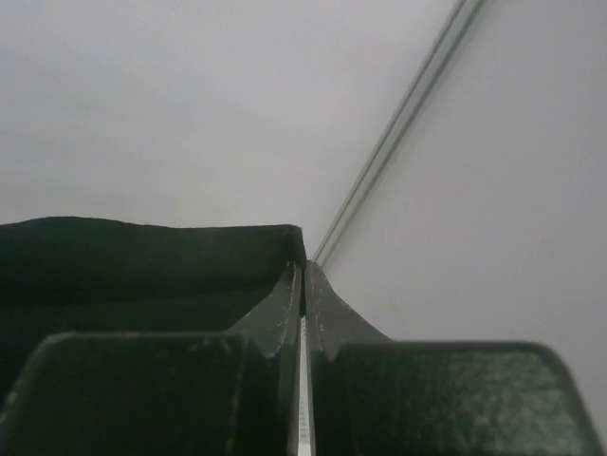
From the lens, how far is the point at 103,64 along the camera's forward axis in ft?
1.60

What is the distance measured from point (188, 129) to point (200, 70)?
94mm

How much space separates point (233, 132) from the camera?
0.58m

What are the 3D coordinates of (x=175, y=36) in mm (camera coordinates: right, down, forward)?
(-167, -255, 477)

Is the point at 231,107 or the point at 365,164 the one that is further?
the point at 365,164

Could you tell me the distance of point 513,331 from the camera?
376 millimetres

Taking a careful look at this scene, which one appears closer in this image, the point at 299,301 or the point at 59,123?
the point at 299,301

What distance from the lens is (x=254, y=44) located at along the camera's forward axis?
0.50 m

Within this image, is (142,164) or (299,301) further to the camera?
(142,164)

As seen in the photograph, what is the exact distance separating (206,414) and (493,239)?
44.6 centimetres

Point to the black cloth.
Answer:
(143, 266)

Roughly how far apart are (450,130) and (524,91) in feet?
0.36

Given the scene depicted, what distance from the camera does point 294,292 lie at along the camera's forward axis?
0.367 feet

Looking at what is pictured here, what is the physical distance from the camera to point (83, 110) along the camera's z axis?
52.5 cm

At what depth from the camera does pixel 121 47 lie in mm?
475

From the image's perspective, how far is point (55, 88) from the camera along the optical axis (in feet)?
1.64

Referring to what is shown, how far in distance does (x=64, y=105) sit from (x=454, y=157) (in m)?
0.55

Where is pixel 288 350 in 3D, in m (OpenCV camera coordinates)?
(-0.003, 0.023, 0.072)
